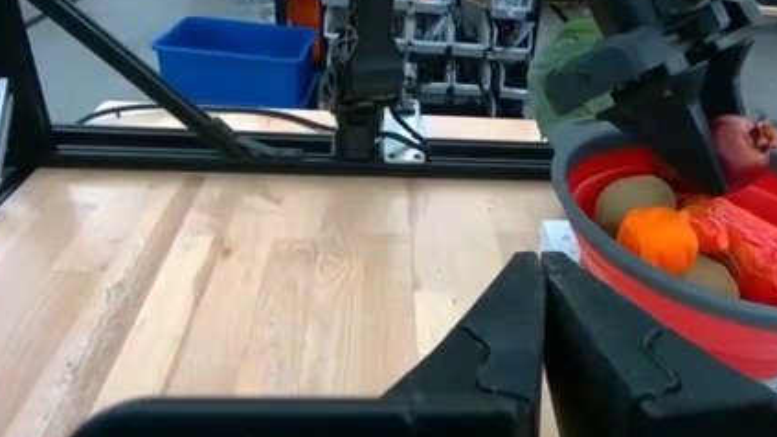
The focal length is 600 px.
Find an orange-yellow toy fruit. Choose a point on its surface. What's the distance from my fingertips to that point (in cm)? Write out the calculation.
Where the fingertips would meet: at (537, 275), depth ≈ 10.9 cm
Orange-yellow toy fruit: at (656, 235), depth ≈ 32.1 cm
Forward = object depth − fingertip depth = 32.1 − 10.9 = 21.2 cm
Right of the fingertips ≈ 8.5 cm
Down from the fingertips ≈ 1.5 cm
Straight-line distance = √(forward² + right² + down²) = √(21.2² + 8.5² + 1.5²) = 22.9 cm
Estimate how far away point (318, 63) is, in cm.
245.1
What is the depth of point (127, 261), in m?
0.554
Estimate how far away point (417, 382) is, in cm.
6.1
